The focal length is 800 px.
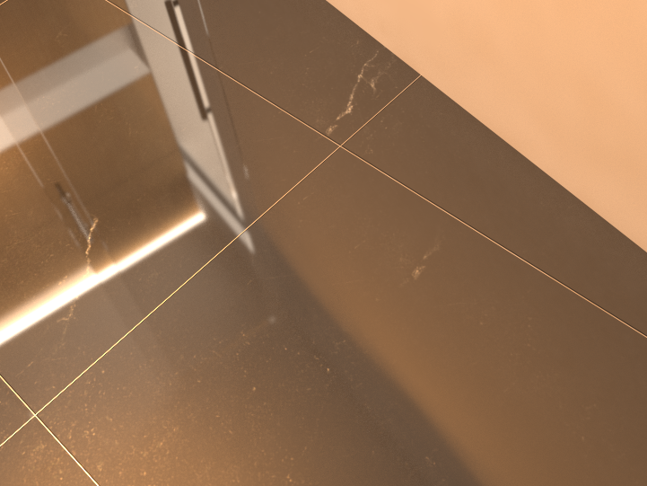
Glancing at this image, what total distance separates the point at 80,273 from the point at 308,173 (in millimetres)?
626

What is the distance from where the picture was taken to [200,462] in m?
1.65

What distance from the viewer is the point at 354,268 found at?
189 cm

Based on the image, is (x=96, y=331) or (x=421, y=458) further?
(x=96, y=331)

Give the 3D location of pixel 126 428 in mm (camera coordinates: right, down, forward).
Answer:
(-424, 399, 1707)

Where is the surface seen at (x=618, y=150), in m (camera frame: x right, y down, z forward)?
(0.63, -0.20, 1.72)

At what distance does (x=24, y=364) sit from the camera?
71.8 inches

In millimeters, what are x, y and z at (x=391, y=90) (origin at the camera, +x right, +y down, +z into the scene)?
(190, -425, 2214)

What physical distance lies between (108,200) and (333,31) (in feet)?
2.78

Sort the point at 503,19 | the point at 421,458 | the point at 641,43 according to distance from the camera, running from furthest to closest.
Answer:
1. the point at 503,19
2. the point at 421,458
3. the point at 641,43

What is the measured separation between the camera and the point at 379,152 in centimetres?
209

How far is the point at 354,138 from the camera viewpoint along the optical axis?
2.12 meters

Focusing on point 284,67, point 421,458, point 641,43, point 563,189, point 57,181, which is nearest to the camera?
point 641,43

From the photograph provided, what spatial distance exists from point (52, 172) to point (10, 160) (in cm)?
15

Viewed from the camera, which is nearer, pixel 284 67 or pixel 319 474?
pixel 319 474

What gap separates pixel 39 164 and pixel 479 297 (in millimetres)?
1246

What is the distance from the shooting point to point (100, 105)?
90.5 inches

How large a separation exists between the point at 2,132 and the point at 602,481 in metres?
1.81

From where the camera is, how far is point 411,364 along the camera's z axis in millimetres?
1729

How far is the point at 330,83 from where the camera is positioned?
7.39 ft

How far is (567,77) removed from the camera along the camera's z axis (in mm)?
1721

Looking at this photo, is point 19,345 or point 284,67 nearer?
point 19,345

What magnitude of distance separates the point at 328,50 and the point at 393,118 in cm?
34
